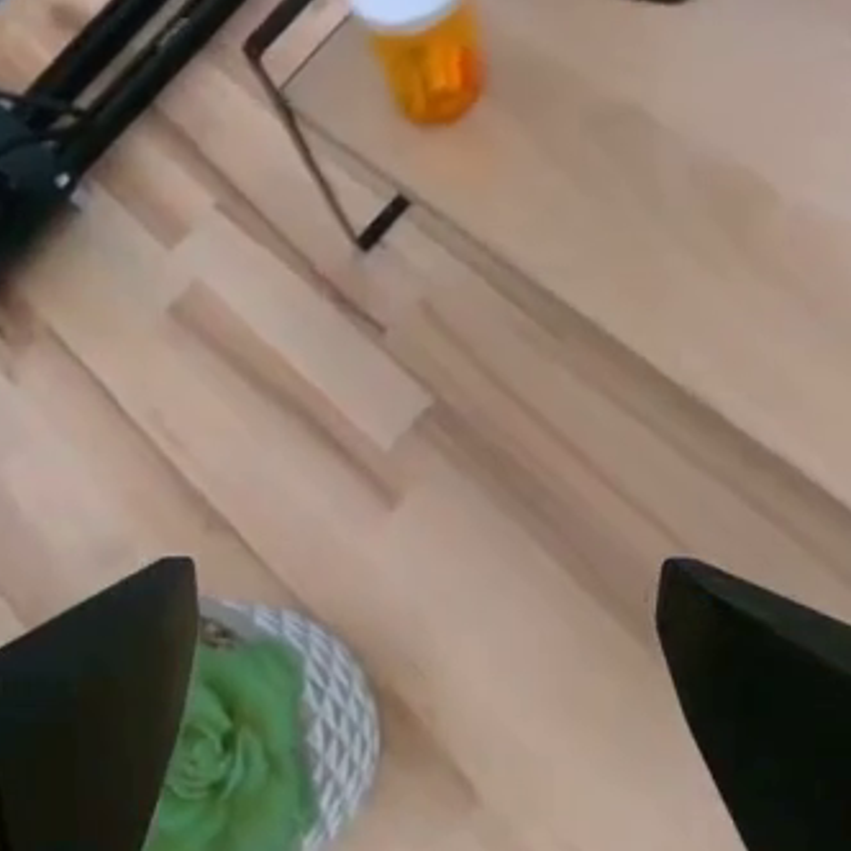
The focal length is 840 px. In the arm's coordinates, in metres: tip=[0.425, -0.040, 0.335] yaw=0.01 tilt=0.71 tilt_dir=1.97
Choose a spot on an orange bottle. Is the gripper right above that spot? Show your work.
Orange bottle: pixel (424, 52)
Going straight down, the gripper lands at: (590, 664)
Gap right in the image: about -0.032 m
Gap up in the image: about 0.214 m
Image right, in the arm's axes = (cos(yaw), sin(yaw)) = (cos(0.01), sin(0.01)) = (1.000, 0.010)
Image up, in the arm's axes = (-sin(yaw), cos(yaw)) = (-0.010, 1.000)
Move = gap right * image right + gap up * image up = -0.032 * (1.000, 0.010) + 0.214 * (-0.010, 1.000) = (-0.034, 0.214) m
Target = tip + move = (0.425, -0.040) + (-0.034, 0.214) = (0.391, 0.174) m
Length of the move = sqrt((-0.034)^2 + 0.214^2) = 0.217 m
Lined up (within 0.02 m)? 0.217 >= 0.02, so no
